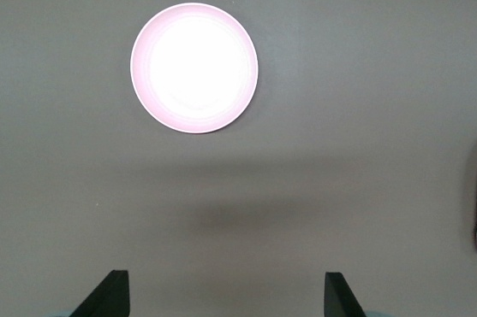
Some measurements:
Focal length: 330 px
the pink plate how wide
19.7 centimetres

Let me know the depth of the pink plate.
52.7 centimetres

